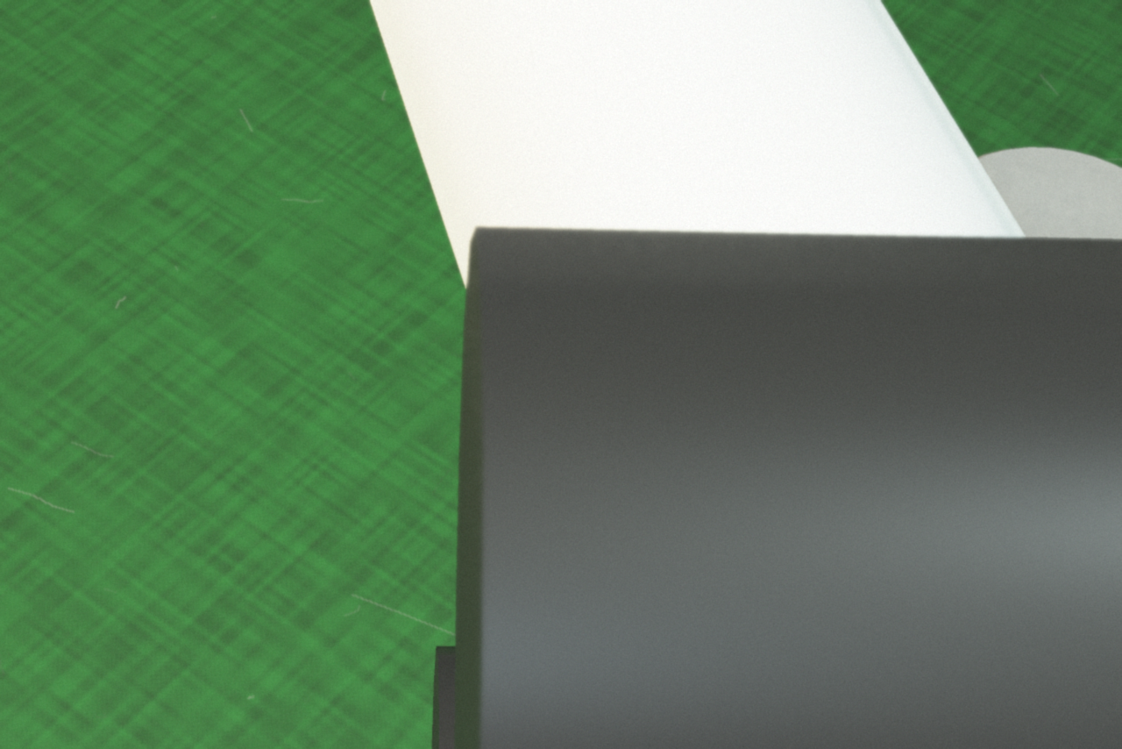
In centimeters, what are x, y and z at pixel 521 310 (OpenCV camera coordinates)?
(-0.4, -0.6, 21.0)

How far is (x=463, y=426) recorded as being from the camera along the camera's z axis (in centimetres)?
26.0

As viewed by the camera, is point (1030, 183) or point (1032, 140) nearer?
point (1030, 183)

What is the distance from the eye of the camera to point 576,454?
0.200 m

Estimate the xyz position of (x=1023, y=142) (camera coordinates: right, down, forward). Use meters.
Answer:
(0.153, -0.077, 0.747)

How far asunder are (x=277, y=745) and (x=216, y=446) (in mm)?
100

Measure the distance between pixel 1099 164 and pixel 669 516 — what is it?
370mm

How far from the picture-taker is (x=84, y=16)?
2.486 feet

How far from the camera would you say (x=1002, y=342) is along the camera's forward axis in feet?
0.694

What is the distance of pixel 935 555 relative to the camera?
200 mm

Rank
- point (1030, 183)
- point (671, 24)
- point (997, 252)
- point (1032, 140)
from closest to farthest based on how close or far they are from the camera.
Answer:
point (997, 252) < point (671, 24) < point (1030, 183) < point (1032, 140)

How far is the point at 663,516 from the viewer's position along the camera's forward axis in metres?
0.199

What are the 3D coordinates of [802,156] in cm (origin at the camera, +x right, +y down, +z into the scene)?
(2.6, -2.4, 24.7)

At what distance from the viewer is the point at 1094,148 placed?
0.748 meters

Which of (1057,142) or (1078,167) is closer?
(1078,167)

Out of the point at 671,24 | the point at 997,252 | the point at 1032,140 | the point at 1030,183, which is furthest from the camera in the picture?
the point at 1032,140

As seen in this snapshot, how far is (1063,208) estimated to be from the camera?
532 mm

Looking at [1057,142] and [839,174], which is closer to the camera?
[839,174]

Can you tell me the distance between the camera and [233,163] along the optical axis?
717 millimetres

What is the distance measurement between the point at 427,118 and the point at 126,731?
32.4 centimetres

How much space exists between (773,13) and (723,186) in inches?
1.26

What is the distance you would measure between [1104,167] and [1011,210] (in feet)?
0.097

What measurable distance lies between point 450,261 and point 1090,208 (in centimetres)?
22.7
